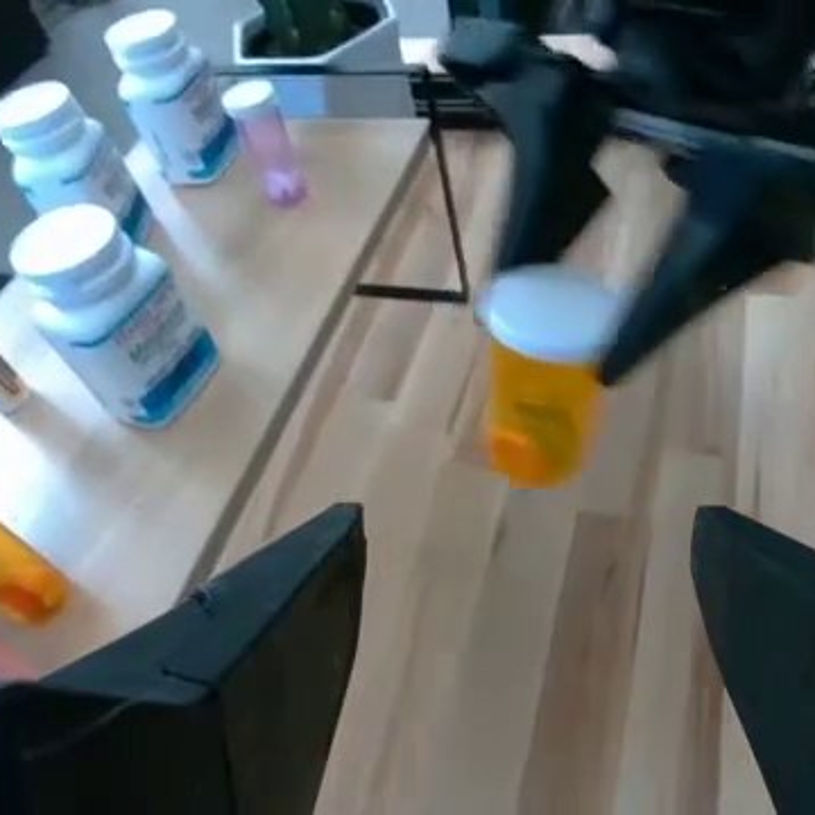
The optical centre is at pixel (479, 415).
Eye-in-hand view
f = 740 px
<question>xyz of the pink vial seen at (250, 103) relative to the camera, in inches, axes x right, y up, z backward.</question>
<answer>-4.5, 6.2, -14.5</answer>
